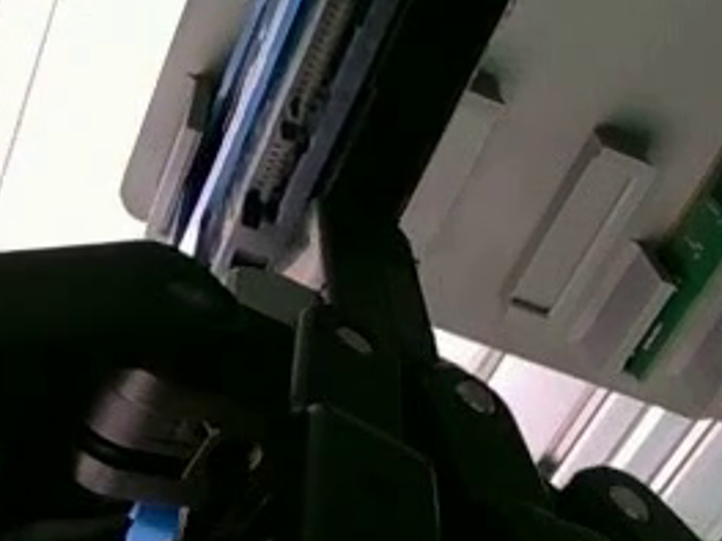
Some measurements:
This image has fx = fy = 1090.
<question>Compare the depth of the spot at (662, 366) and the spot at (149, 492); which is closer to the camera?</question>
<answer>That would be the spot at (149, 492).</answer>
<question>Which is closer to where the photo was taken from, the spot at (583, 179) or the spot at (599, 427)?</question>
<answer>That's the spot at (583, 179).</answer>
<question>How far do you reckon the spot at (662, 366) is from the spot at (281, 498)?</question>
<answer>Estimated: 27.4 centimeters.</answer>
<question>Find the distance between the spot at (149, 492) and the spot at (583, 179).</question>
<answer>Just about 22.4 centimeters.</answer>
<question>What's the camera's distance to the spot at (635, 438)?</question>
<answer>Roughly 37.4 centimeters.</answer>
